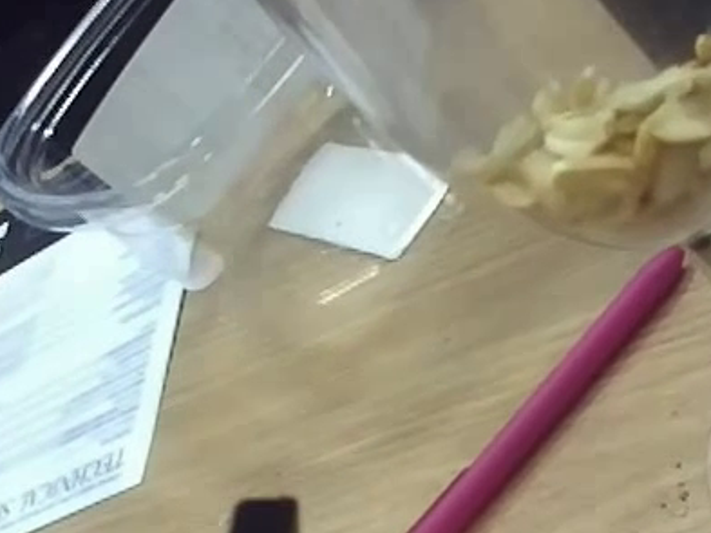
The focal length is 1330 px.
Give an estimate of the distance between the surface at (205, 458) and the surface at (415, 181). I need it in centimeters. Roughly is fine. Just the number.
14

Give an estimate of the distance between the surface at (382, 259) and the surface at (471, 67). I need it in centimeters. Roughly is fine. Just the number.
31

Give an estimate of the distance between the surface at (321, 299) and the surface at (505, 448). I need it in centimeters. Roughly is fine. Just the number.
16

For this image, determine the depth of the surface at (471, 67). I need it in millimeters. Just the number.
223

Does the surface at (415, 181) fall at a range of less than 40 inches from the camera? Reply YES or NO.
YES

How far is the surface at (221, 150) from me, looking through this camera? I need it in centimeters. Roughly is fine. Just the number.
44

